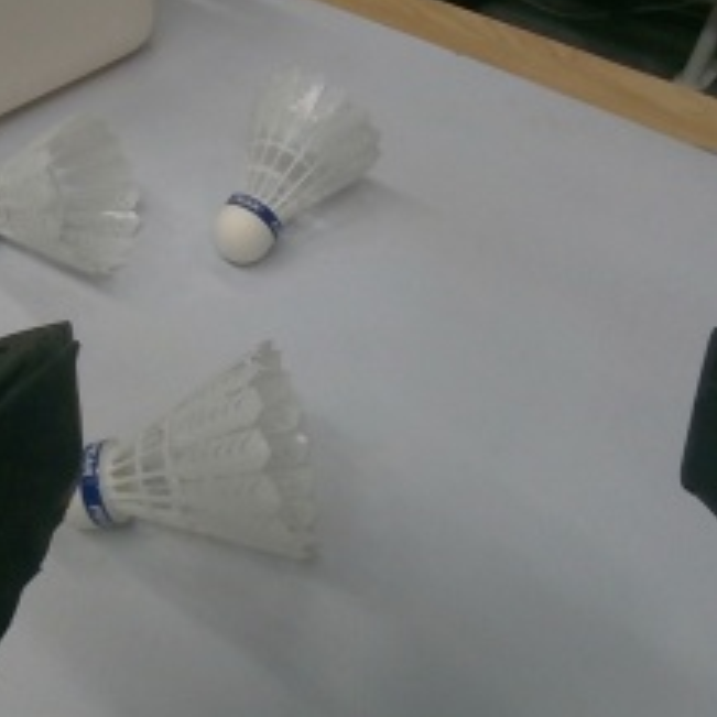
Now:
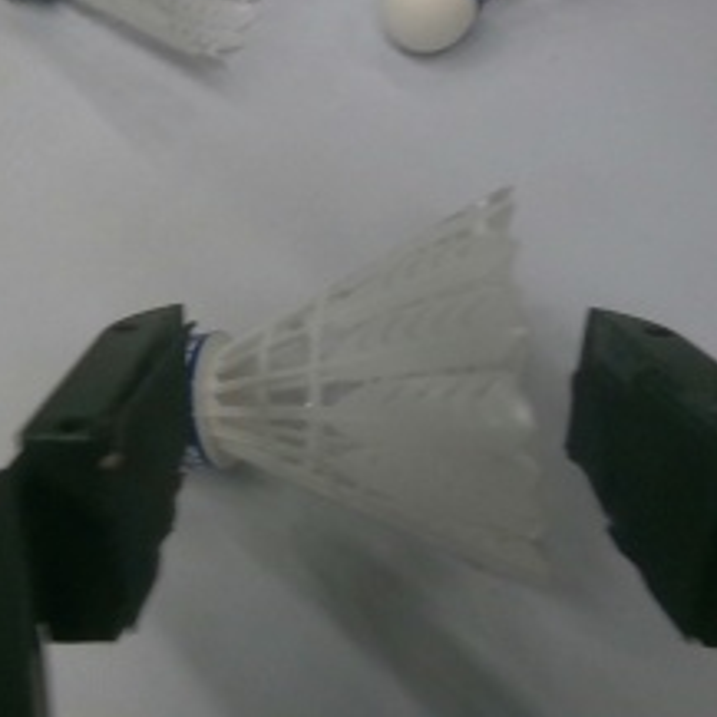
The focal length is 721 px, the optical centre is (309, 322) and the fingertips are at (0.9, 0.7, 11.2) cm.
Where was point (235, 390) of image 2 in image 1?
[122, 468]
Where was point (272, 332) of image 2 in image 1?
[142, 432]
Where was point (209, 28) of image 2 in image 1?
[102, 254]
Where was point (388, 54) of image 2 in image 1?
[222, 265]
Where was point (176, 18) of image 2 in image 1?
[79, 249]
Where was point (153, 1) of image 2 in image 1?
[63, 239]
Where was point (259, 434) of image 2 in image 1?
[138, 492]
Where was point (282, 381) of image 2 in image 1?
[149, 457]
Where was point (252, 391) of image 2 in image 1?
[133, 467]
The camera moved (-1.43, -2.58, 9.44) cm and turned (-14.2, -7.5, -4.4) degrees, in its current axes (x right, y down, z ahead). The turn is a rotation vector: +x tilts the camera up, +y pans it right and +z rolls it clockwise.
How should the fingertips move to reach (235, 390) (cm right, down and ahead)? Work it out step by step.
In image 1: (122, 468)
Lens distortion: small
Without the rotation = (122, 468) rotated by (14.2, 7.5, 4.4) degrees = (219, 275)
Parallax in y = 275 - 390 = -115 px
Pixels from centre = 275 - 322 = -47 px
Depth = (focal length · move down - pixels from centre · move ahead) / parallax = (721 · (-2.58) - (-47) · 9.44) / (-115) = (-1860.18 - (-443.68)) / (-115) = -1416.5 / (-115) = 12.3 cm
Right of the camera = (x - centre x) · depth / focal length = (235 - 309) · 12.3 / 721 = -1.3 cm
Down from the camera = (y - centre y) · depth / focal length = (390 - 322) · 12.3 / 721 = 1.2 cm
From the fingertips = (right, down, depth) - fingertips = (-1.3, 1.2, 12.3) - (0.9, 0.7, 11.2) = (-2.2, 0.5, 1.1) cm
Between the fingers? maybe
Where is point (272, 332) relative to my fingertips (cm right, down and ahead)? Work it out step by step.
In image 1: (142, 432)
Lens distortion: small
Without the rotation = (142, 432) rotated by (14.2, 7.5, 4.4) degrees = (239, 243)
Parallax in y = 243 - 332 = -89 px
Pixels from centre = 243 - 322 = -79 px
Depth = (focal length · move down - pixels from centre · move ahead) / parallax = (721 · (-2.58) - (-79) · 9.44) / (-89) = (-1860.18 - (-745.76)) / (-89) = -1114.42 / (-89) = 12.5 cm
Right of the camera = (x - centre x) · depth / focal length = (272 - 309) · 12.5 / 721 = -0.6 cm
Down from the camera = (y - centre y) · depth / focal length = (332 - 322) · 12.5 / 721 = 0.2 cm
From the fingertips = (right, down, depth) - fingertips = (-0.6, 0.2, 12.5) - (0.9, 0.7, 11.2) = (-1.5, -0.5, 1.3) cm
Between the fingers? maybe
